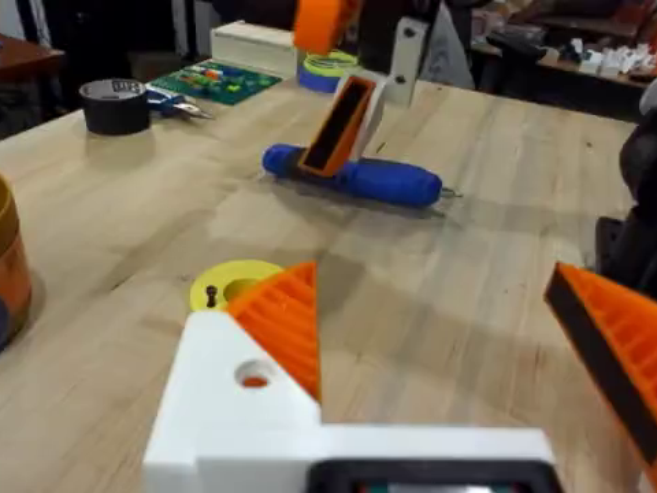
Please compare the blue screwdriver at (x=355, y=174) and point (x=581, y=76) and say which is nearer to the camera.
The blue screwdriver at (x=355, y=174).
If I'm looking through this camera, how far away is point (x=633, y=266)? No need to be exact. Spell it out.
Forty-three centimetres.
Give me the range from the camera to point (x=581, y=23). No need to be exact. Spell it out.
One hundred ninety-nine centimetres.
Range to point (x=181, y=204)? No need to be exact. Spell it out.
Fifty-four centimetres.
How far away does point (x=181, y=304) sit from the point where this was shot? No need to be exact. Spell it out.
Forty-one centimetres.
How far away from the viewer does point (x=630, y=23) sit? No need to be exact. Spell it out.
One hundred ninety-six centimetres.
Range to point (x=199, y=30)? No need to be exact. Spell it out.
Three hundred ninety-seven centimetres.
